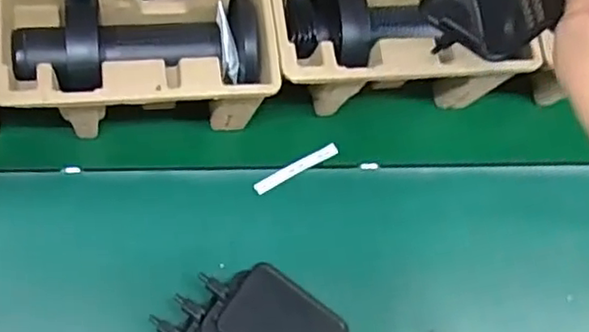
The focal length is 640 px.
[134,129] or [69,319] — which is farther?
[134,129]

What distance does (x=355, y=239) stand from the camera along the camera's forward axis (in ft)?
2.18

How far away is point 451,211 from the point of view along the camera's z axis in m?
0.65

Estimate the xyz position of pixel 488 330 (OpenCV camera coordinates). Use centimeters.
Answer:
(17.9, 15.5, 62.8)

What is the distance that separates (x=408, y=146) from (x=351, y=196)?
0.08 meters

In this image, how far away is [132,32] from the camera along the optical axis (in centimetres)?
53.5

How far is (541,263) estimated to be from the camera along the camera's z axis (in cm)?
62.2

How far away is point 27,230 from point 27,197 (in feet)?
0.09

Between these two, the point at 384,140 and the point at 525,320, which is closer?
the point at 525,320

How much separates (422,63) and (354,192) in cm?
16.6

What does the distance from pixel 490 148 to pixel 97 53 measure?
0.40 metres

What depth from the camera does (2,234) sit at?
525 millimetres

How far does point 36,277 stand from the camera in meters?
0.54

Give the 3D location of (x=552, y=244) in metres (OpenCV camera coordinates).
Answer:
(0.232, 0.072, 0.619)

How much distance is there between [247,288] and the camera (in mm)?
540

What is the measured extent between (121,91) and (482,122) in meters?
0.37

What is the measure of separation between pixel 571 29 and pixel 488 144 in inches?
10.85

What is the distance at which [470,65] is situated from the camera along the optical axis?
1.838 ft

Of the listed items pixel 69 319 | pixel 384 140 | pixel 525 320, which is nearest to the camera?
pixel 69 319

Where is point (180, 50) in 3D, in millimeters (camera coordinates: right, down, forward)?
(-96, -97, 537)

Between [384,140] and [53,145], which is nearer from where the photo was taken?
[53,145]

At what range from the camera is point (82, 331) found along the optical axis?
54.6 cm

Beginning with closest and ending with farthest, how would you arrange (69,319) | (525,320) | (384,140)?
(69,319) → (525,320) → (384,140)
